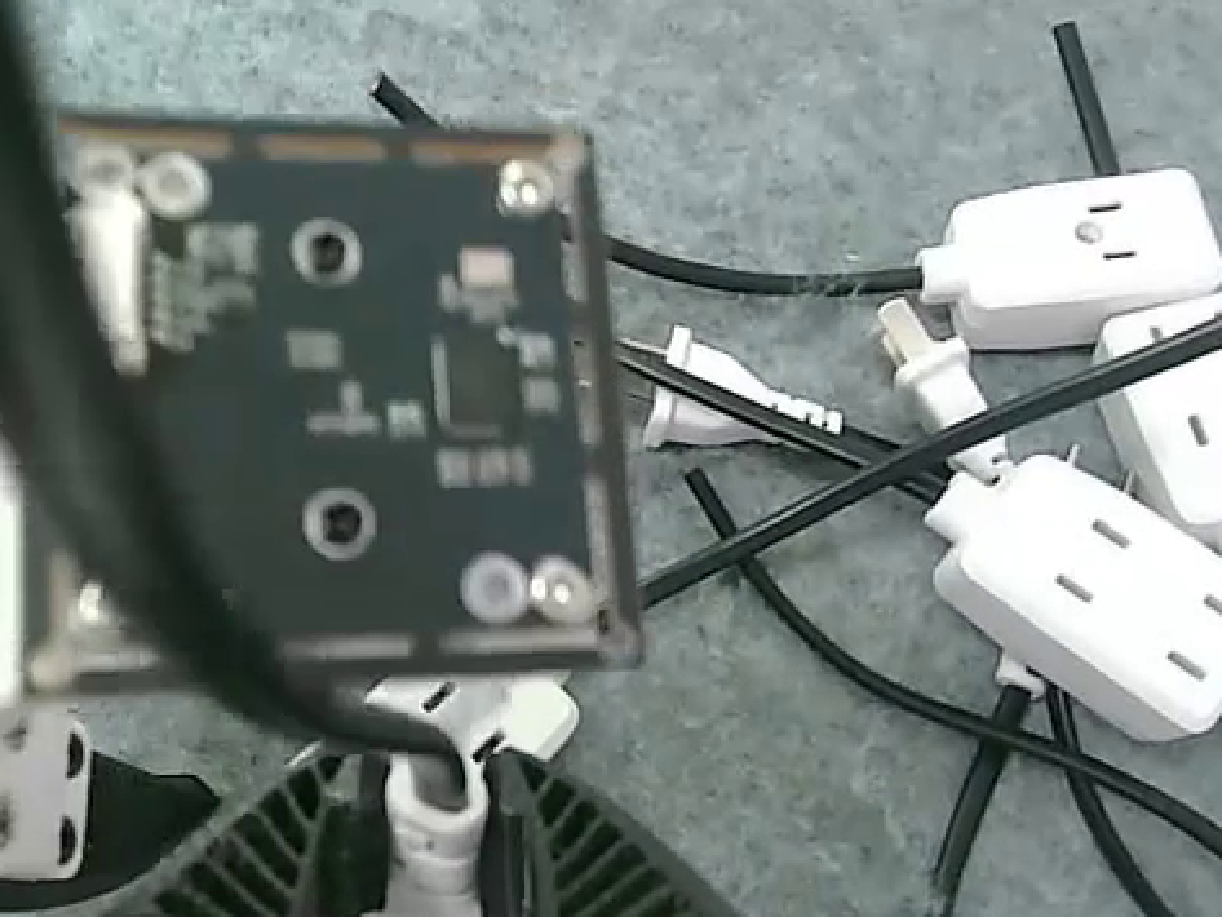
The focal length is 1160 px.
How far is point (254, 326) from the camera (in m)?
0.076
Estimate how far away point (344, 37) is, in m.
0.279
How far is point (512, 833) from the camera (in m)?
0.115
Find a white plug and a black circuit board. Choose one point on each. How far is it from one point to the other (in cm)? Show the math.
White plug: at (1039, 264), depth ≈ 24.0 cm
Black circuit board: at (355, 324), depth ≈ 7.7 cm
Gap across the image ≈ 12.8 cm
Depth gap = 24.0 - 7.7 = 16.3 cm
Distance = √(gap across the image² + depth gap²) = √(12.8² + 16.3²) = 20.7 cm
